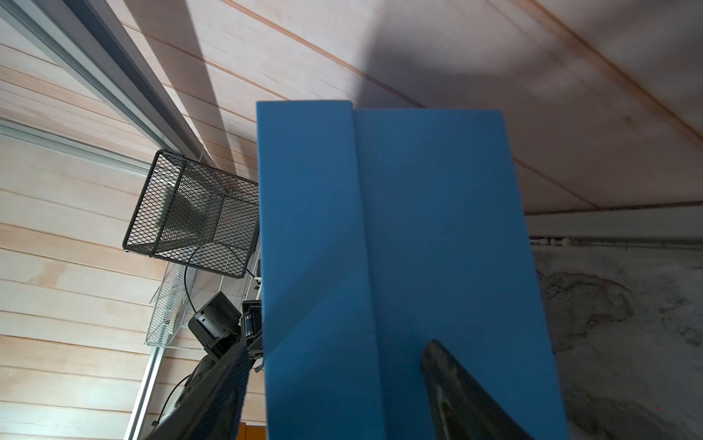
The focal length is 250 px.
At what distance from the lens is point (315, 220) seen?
0.09 m

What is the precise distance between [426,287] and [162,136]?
258 mm

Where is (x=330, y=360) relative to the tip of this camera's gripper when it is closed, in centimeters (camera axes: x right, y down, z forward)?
(-0.3, -0.6, -1.3)

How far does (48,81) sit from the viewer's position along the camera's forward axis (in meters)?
0.31

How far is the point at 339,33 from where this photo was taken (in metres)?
0.14

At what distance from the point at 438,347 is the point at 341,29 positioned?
0.15 m

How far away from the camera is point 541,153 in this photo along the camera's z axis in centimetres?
18.7

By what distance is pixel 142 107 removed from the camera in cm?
18.2

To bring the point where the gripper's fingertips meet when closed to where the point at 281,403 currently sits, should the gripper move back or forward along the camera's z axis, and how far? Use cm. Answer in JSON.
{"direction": "back", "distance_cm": 1.8}

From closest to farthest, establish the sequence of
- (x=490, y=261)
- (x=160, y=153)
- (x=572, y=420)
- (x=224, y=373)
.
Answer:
1. (x=224, y=373)
2. (x=490, y=261)
3. (x=572, y=420)
4. (x=160, y=153)

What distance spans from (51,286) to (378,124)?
0.84m

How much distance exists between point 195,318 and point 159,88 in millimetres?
343

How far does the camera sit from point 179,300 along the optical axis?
1.913 ft

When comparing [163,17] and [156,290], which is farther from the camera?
[156,290]

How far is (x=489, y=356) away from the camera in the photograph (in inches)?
3.66

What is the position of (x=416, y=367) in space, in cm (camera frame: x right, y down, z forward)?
(2.8, 5.1, 8.9)

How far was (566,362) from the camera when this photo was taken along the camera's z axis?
197mm

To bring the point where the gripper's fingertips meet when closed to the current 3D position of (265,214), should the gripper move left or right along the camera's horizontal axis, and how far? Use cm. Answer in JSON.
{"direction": "left", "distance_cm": 2.7}

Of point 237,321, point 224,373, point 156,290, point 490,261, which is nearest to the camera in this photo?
point 224,373

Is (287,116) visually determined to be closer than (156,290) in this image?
Yes

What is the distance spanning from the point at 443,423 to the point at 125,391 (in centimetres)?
83.9

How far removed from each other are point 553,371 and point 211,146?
0.44 meters

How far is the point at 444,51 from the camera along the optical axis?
132mm

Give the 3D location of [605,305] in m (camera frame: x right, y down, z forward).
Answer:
(0.200, 0.062, 0.184)

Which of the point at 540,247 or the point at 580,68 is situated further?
the point at 540,247

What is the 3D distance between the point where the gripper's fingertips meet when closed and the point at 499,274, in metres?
0.07

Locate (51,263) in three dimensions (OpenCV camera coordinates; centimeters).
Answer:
(-66.0, 10.3, 56.7)
